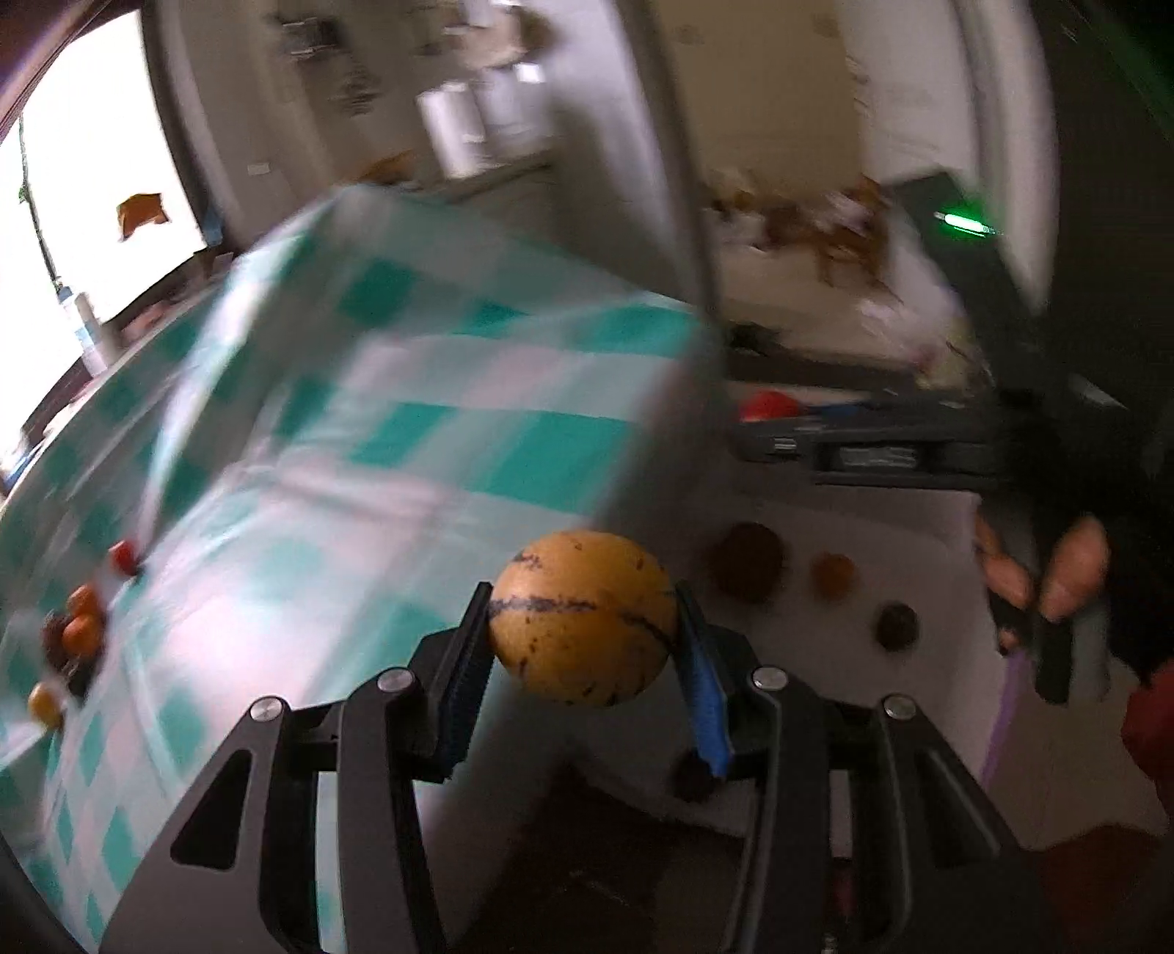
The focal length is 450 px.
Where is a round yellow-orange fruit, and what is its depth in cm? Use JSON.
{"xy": [585, 607], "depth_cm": 9.0}
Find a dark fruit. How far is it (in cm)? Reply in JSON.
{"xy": [899, 627], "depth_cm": 28.4}
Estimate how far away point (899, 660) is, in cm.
28.3
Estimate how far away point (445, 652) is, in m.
0.087
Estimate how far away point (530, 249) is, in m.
0.316
